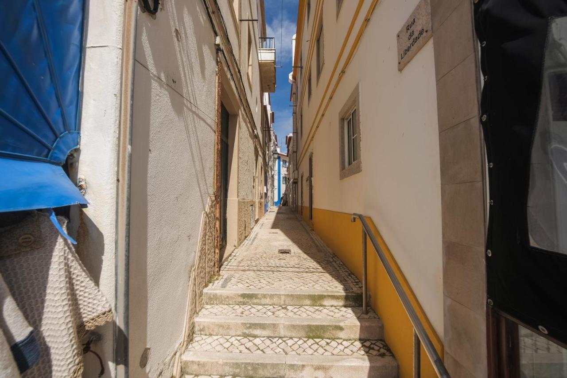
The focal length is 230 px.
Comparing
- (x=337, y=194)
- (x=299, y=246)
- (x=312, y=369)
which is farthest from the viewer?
(x=299, y=246)

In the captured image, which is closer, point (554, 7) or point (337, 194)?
point (554, 7)

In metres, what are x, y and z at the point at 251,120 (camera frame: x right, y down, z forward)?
(-0.97, -2.06, 7.06)

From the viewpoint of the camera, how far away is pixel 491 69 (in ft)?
3.56

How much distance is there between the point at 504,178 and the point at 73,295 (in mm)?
2047

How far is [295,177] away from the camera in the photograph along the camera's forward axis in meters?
16.7

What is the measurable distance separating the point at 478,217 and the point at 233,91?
4.24m

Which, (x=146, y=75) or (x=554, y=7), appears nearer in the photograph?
(x=554, y=7)

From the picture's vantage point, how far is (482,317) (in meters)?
1.16

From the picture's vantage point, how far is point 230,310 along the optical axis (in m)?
2.68

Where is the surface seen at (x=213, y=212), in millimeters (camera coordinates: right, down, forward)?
(-950, 320, 3184)

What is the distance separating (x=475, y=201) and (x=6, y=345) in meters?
1.99

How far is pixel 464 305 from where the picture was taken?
1.27 m

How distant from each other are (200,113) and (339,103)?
2631 millimetres

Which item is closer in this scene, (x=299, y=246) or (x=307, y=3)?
(x=299, y=246)

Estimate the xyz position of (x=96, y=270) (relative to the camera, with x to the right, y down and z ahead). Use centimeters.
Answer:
(-107, 47, 134)

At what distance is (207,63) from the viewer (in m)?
2.95

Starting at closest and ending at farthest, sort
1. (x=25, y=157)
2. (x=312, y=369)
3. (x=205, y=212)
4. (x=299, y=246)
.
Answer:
(x=25, y=157) < (x=312, y=369) < (x=205, y=212) < (x=299, y=246)

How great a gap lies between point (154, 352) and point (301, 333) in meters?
1.36

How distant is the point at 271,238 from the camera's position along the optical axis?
659cm

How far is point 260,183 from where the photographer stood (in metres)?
11.0

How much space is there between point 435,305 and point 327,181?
152 inches

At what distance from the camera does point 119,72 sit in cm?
139
